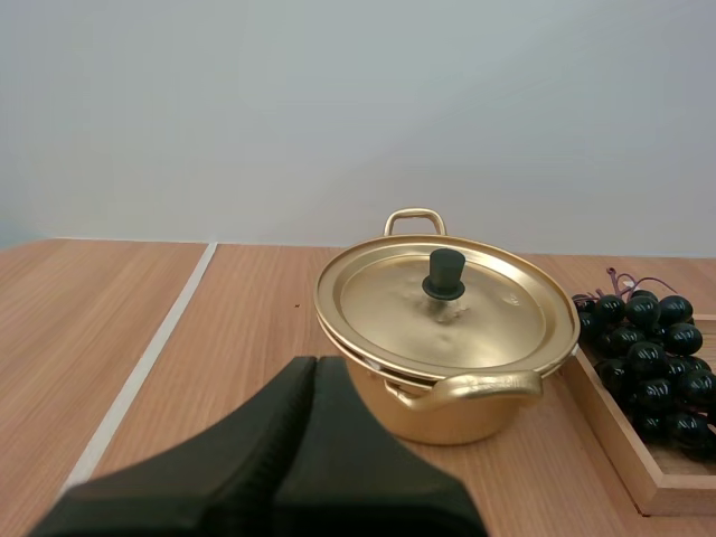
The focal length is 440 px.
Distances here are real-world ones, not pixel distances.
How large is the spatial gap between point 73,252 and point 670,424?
54.3 cm

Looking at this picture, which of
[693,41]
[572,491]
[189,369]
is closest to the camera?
[572,491]

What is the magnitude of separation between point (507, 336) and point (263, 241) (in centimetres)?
31.6

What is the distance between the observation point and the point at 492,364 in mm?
235

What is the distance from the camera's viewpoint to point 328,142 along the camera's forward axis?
437 millimetres

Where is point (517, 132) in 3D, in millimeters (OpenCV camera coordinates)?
(152, -136, 436)

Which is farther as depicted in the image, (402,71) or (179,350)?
(402,71)

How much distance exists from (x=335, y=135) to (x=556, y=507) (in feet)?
1.167

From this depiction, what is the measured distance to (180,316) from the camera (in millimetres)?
373

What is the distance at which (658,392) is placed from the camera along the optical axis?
255 millimetres

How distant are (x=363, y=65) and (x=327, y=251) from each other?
19.5cm

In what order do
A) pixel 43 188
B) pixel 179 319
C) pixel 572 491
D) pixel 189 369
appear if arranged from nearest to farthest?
pixel 572 491, pixel 189 369, pixel 179 319, pixel 43 188

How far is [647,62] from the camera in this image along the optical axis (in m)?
0.405

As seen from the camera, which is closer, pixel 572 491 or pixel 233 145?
pixel 572 491

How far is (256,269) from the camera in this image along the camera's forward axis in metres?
0.447

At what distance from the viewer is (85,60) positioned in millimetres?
395

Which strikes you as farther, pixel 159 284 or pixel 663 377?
pixel 159 284

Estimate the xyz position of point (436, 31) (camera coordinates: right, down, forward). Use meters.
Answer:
(0.064, -0.212, 0.388)

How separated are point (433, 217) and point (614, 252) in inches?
10.77

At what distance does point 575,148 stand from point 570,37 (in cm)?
10.6

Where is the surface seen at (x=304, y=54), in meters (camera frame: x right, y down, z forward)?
(-0.056, -0.195, 0.396)

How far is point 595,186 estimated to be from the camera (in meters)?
0.466

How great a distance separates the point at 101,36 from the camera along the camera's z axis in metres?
0.385
